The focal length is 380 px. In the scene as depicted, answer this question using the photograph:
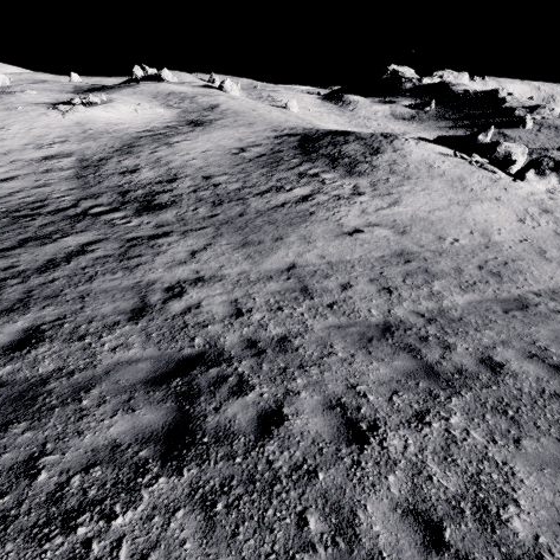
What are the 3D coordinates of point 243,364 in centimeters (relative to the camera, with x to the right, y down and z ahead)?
(-62, 140, 627)

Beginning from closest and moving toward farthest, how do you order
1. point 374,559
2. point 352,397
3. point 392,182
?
point 374,559 < point 352,397 < point 392,182

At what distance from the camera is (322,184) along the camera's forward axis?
21498mm

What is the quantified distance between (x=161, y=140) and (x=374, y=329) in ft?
98.3

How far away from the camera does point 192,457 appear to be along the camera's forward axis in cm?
411

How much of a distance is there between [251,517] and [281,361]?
310 centimetres

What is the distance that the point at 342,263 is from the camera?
1189cm

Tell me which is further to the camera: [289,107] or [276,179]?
[289,107]

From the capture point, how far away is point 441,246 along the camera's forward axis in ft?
46.2

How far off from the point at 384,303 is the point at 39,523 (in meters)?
7.82

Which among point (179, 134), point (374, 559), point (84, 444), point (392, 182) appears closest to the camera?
point (374, 559)

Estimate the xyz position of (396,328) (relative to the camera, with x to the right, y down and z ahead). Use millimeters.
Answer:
(2379, 1006, 8047)

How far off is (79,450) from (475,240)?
48.9 ft

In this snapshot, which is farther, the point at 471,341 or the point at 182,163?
the point at 182,163

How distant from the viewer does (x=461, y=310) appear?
921 centimetres

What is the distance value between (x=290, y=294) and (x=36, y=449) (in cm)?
640

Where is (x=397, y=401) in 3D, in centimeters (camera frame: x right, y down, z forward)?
(163, 171, 544)

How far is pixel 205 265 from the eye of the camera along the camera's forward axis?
11.0 m

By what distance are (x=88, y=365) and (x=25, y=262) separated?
6.41 m

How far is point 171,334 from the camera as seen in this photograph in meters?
7.15

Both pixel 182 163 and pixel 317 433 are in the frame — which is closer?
pixel 317 433

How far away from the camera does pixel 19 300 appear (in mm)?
8226

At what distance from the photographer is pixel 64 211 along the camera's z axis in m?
16.2
